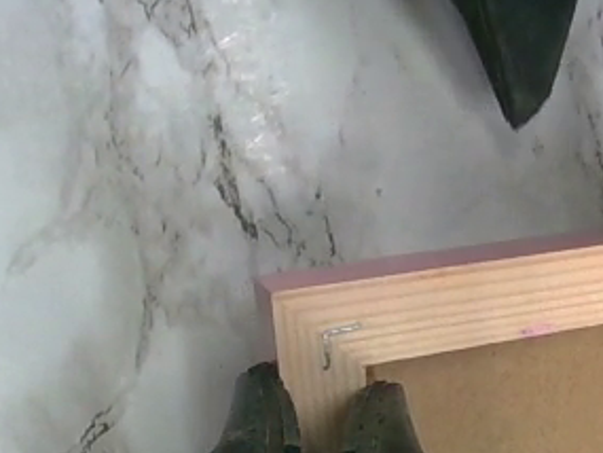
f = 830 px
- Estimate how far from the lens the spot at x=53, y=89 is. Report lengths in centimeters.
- Estimated at 19.5 cm.
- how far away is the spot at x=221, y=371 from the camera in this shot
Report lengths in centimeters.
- Approximately 20.2 cm.
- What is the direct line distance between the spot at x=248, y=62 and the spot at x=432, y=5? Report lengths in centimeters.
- My estimate is 5.0 cm.
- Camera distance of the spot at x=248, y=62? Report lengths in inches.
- 8.0 in from the camera.
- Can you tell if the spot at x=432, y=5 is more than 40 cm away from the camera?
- no
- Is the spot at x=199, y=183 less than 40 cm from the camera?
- yes
